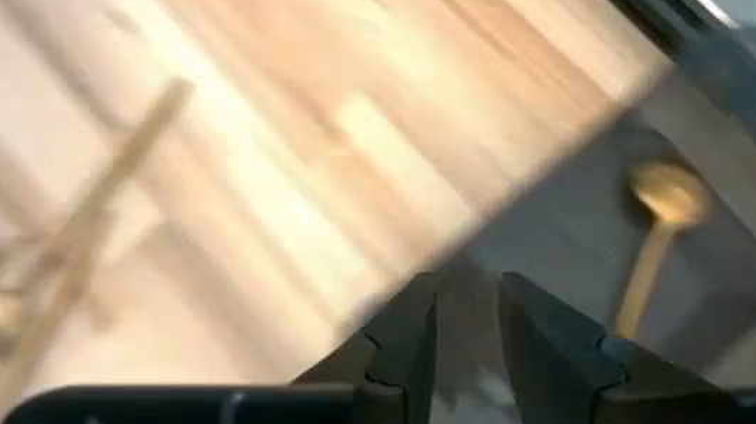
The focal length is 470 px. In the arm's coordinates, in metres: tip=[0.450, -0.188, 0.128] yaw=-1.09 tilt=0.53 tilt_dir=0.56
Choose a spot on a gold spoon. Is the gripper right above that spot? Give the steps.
Gold spoon: at (669, 190)
Where the gripper would land: (463, 289)
Offset right in the picture ≈ 0.098 m
Offset up in the picture ≈ 0.047 m
Picture right, in the arm's axes = (cos(yaw), sin(yaw)) = (cos(-1.09), sin(-1.09)) = (0.462, -0.887)
Picture up, in the arm's axes = (-sin(yaw), cos(yaw)) = (0.887, 0.462)
Move = offset right × picture right + offset up × picture up = 0.098 × (0.462, -0.887) + 0.047 × (0.887, 0.462) = (0.087, -0.065) m
Goal = tip + move = (0.450, -0.188) + (0.087, -0.065) = (0.537, -0.253) m
Distance to move = √(0.087² + (-0.065)²) = 0.109 m
Lined up (within 0.02 m)? 0.109 ≥ 0.02, so no
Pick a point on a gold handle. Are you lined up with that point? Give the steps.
Gold handle: at (650, 257)
Where the gripper would land: (463, 289)
Offset right in the picture ≈ 0.093 m
Offset up in the picture ≈ 0.016 m
Picture right, in the arm's axes = (cos(yaw), sin(yaw)) = (cos(-1.09), sin(-1.09)) = (0.462, -0.887)
Picture up, in the arm's axes = (-sin(yaw), cos(yaw)) = (0.887, 0.462)
Move = offset right × picture right + offset up × picture up = 0.093 × (0.462, -0.887) + 0.016 × (0.887, 0.462) = (0.057, -0.075) m
Goal = tip + move = (0.450, -0.188) + (0.057, -0.075) = (0.507, -0.263) m
Distance to move = √(0.057² + (-0.075)²) = 0.094 m
Lined up (within 0.02 m)? 0.094 ≥ 0.02, so no
